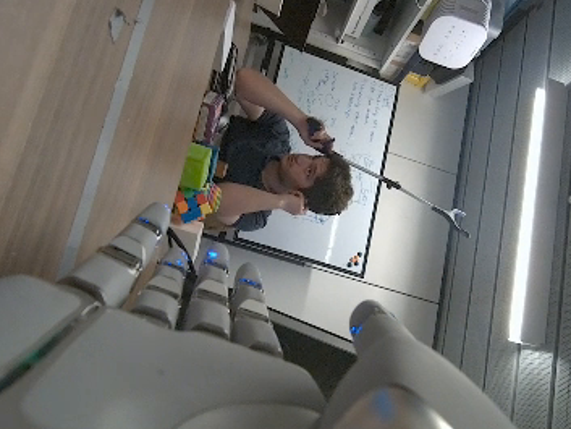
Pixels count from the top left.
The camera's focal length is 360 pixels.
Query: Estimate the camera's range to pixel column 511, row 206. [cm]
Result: 201.2cm.
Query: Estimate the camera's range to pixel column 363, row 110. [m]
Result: 2.296m.
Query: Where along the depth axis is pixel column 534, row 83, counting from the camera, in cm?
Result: 213.2cm.
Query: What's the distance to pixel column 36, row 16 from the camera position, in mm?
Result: 143mm.
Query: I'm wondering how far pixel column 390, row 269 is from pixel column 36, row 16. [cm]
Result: 236.5cm.
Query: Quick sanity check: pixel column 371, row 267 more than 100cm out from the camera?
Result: Yes.
